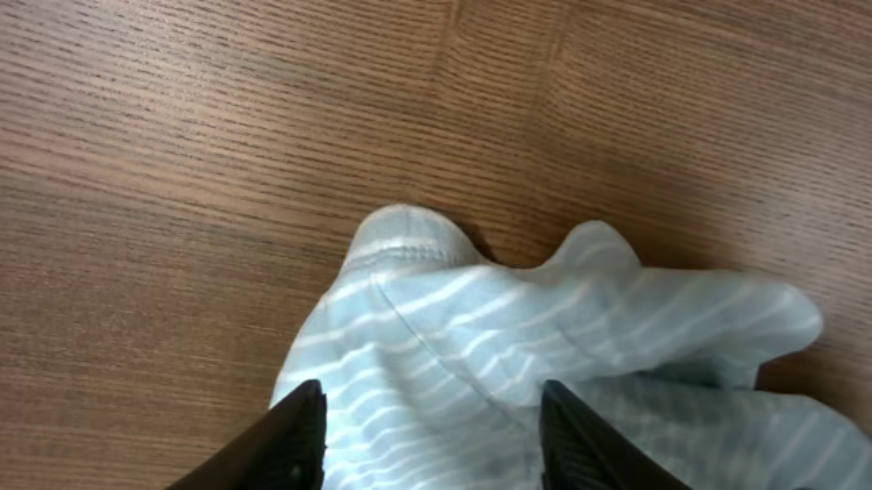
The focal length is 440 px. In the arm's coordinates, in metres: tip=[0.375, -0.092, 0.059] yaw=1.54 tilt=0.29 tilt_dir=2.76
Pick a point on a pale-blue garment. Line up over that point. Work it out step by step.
Pale-blue garment: at (440, 332)
Spot straight below the gripper: (417, 311)
Gap right in the image ~ 0.008 m
Gap up in the image ~ -0.009 m
Image right, in the arm's axes = (cos(yaw), sin(yaw)) = (cos(1.54), sin(1.54)) = (0.031, 1.000)
Image up, in the arm's axes = (-sin(yaw), cos(yaw)) = (-1.000, 0.031)
Move = gap right * image right + gap up * image up = 0.008 * (0.031, 1.000) + (-0.009) * (-1.000, 0.031) = (0.009, 0.008) m
Target = tip + move = (0.375, -0.092) + (0.009, 0.008) = (0.384, -0.084) m
Distance to move = sqrt(0.009**2 + 0.008**2) = 0.012 m
Lined up before moving (within 0.02 m)? 0.012 < 0.02, so yes
